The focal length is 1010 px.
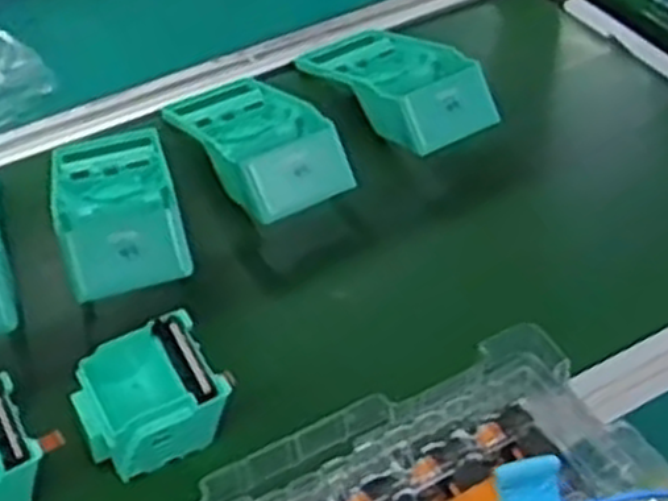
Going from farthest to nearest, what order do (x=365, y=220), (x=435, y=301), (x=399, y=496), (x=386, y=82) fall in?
1. (x=386, y=82)
2. (x=365, y=220)
3. (x=435, y=301)
4. (x=399, y=496)

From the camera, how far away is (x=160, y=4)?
43.14 inches

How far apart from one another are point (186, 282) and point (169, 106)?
21.7 centimetres

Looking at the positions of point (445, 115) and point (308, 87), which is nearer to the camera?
point (445, 115)

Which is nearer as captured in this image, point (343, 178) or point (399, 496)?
point (399, 496)

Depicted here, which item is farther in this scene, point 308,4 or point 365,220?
point 308,4

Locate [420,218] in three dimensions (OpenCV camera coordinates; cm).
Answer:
(6.3, -2.3, 73.2)

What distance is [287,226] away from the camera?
2.480ft

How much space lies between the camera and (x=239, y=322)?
2.207 feet

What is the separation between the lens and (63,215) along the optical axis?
715 mm

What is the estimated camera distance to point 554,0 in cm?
104.7

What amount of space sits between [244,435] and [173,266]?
0.446 ft

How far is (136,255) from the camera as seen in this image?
0.665 metres

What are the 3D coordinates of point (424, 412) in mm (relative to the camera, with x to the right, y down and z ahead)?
(40, 71, 442)

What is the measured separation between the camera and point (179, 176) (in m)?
0.820

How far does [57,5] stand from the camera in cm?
107.3

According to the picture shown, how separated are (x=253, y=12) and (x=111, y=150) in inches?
14.08

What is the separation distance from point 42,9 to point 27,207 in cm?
37.0

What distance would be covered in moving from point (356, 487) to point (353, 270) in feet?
0.940

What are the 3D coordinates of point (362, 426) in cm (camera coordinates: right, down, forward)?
(1.3, 7.8, 44.6)

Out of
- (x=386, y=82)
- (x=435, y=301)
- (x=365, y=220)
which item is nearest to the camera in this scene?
(x=435, y=301)

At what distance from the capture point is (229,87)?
86.6cm

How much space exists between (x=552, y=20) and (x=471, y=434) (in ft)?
2.175
